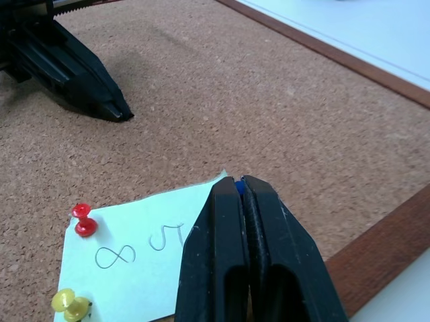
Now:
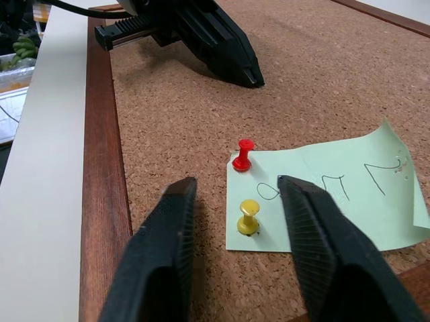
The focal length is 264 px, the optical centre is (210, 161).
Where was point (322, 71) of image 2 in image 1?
[197, 93]
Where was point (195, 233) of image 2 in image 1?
out of view
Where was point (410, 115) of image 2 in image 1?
[270, 139]
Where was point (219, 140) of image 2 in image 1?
[70, 197]
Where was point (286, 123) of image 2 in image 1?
[147, 164]
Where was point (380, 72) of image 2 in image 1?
[252, 89]
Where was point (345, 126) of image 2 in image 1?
[206, 160]
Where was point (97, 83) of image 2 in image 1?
out of view
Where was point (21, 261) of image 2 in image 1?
out of view
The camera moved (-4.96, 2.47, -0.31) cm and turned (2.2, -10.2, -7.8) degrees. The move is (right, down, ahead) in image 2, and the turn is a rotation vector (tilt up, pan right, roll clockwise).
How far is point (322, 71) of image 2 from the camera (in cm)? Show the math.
In image 1: (197, 93)
Lens distortion: small
Corrected for the turn = (197, 93) rotated by (-2.2, 10.2, 7.8) degrees = (253, 105)
Disparity in x = 253 - 322 = -69 px
Pixels from centre = 253 - 210 = 43 px
Depth = (focal length * move right - pixels from centre * move ahead) / disparity = (264 * (-4.96) - 43 * (-0.31)) / (-69) = (-1309.44 - (-13.33)) / (-69) = -1296.11 / (-69) = 18.8 cm
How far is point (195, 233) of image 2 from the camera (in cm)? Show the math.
In image 1: out of view, so can't triangulate
Estimated depth ≈ 9.8 cm
